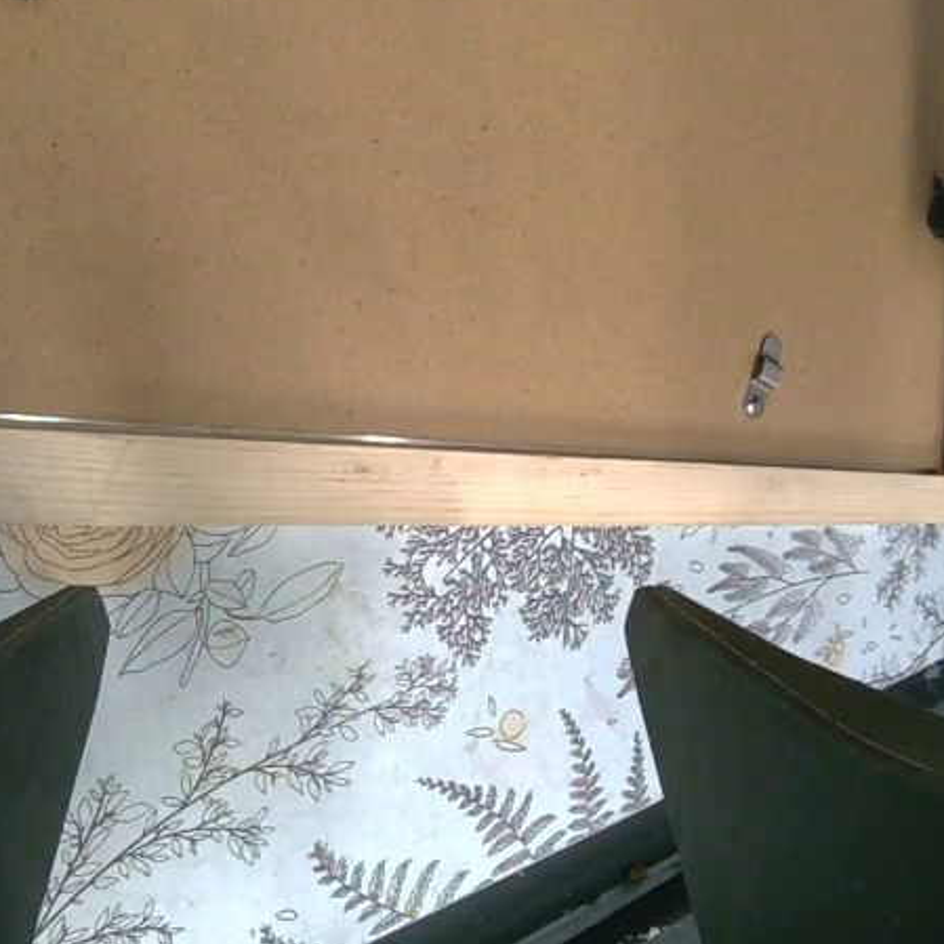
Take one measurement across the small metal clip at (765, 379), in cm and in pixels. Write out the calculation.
Real span ~ 2.2 cm
Edge pixels: (755, 416), (777, 340)
Span in pixels = sqrt((777 - 755)**2 + (416 - 340)**2) = 79 px
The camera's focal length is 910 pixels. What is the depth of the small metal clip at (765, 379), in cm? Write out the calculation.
Depth = focal length * real span / span in pixels = 910 * 2.2 / 79 = 25.3 cm
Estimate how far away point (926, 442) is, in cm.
28.2
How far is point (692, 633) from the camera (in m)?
0.119
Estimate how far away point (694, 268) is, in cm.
22.6
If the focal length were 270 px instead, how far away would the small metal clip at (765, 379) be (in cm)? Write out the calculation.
Depth = focal length * real span / span in pixels = 270 * 2.2 / 79 = 7.5 cm
